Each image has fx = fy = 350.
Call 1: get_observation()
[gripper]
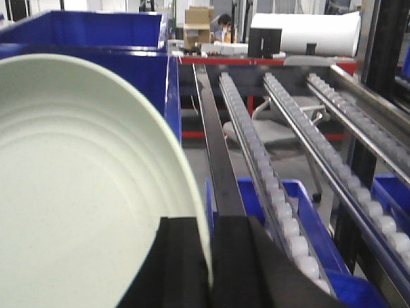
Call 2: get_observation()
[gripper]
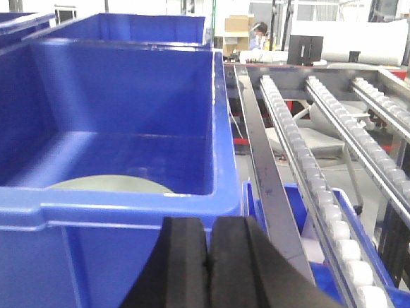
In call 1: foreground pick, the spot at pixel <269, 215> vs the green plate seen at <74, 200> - the green plate seen at <74, 200>
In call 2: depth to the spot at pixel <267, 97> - 973 millimeters
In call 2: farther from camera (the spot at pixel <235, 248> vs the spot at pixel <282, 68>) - the spot at pixel <282, 68>
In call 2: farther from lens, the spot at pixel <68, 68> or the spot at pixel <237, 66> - the spot at pixel <237, 66>
